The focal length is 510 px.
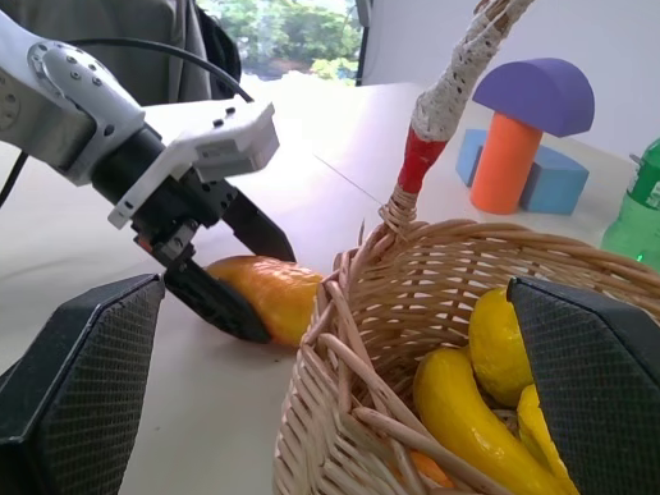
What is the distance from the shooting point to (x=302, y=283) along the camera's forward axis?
30.6cm

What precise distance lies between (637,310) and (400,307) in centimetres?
20.1

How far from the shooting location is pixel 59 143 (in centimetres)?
26.5

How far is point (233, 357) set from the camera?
0.300 meters

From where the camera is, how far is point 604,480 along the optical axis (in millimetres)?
73

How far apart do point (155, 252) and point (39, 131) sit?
8.7 centimetres

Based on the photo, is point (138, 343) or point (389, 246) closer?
point (138, 343)

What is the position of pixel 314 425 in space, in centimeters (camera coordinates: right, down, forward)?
(-0.6, 6.1, 17.1)

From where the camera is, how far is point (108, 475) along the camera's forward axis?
0.069m

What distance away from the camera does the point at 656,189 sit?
16.15 inches

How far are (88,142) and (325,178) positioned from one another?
30.1 centimetres

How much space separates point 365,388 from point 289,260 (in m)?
0.205

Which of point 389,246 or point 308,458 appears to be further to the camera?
point 389,246

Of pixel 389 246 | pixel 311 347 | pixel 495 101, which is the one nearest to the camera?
pixel 311 347

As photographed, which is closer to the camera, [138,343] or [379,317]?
[138,343]

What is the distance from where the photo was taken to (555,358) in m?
0.087

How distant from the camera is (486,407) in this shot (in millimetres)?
244

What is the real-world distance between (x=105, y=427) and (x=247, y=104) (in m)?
0.238

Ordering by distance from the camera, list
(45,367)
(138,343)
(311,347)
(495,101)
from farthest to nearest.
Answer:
(495,101) > (311,347) > (138,343) > (45,367)

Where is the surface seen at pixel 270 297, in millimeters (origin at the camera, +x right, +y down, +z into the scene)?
(-36, 30, 301)

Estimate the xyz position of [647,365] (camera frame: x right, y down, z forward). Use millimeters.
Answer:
(41, 15, 67)

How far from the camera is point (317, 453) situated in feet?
0.554

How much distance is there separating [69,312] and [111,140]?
226 millimetres
